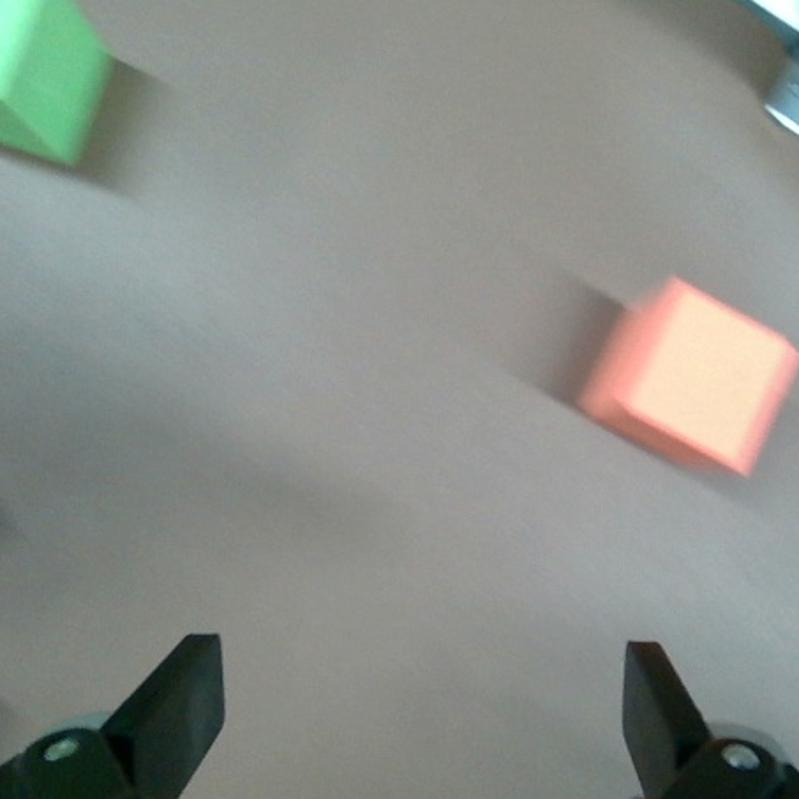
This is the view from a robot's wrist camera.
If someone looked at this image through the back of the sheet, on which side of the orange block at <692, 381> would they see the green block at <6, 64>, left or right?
Right

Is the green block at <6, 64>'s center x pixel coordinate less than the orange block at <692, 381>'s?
Yes

